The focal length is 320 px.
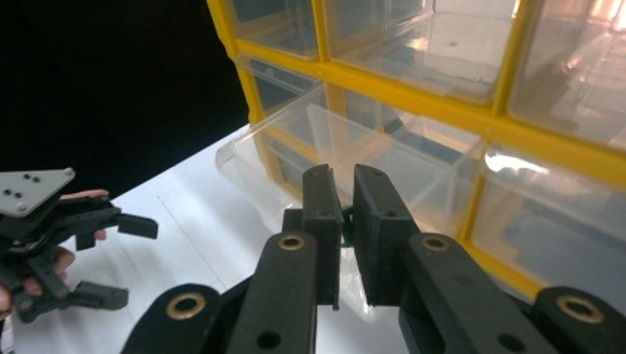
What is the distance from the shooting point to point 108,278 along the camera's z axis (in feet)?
1.26

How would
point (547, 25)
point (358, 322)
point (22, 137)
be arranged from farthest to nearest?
point (22, 137), point (358, 322), point (547, 25)

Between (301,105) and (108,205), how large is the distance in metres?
0.25

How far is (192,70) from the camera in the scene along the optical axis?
1.17 metres

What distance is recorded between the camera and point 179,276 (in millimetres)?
371

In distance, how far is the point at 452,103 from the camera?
0.536ft

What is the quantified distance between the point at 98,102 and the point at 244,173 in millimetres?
1120

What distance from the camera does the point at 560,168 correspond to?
138mm

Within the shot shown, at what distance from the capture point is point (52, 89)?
0.96 m

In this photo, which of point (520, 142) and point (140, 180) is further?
point (140, 180)

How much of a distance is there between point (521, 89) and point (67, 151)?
1.28m

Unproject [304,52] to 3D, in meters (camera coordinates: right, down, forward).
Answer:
(-0.006, -0.092, 0.236)

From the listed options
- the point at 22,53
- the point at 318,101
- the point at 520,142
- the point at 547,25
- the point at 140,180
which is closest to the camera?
the point at 547,25

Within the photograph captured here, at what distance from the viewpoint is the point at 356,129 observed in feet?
0.66

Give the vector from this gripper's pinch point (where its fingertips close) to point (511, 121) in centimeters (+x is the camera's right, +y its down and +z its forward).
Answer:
(8.1, -3.1, 3.2)

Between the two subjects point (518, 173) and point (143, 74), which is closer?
point (518, 173)

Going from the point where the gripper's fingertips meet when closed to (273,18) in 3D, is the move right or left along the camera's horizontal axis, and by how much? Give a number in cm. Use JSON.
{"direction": "left", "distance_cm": 4.0}

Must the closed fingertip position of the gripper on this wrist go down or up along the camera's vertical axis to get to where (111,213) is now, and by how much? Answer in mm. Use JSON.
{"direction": "down", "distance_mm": 32}

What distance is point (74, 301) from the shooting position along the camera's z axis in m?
0.27

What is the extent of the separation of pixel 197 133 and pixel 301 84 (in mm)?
1151

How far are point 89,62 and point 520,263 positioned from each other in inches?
47.69

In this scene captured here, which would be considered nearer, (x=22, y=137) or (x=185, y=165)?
(x=185, y=165)

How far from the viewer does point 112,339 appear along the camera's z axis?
327mm

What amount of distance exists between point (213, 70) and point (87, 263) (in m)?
0.96

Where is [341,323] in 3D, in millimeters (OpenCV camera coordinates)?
(28, 139, 303)

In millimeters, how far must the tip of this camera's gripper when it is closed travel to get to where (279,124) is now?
118

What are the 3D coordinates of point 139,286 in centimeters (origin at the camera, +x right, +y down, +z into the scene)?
(-20.0, 12.8, 37.0)
